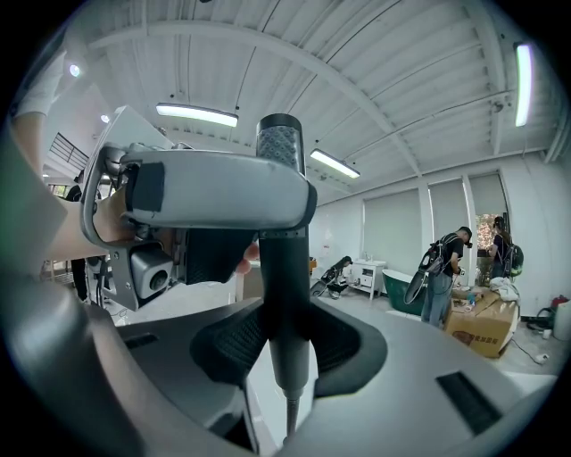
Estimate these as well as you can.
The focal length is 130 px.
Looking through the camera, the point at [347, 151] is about 2.52 meters away.
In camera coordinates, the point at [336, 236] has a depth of 4.54 meters.
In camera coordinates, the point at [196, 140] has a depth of 2.22 meters.
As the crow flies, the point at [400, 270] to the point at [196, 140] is 5.44 meters.
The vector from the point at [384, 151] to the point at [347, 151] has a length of 0.78 meters.
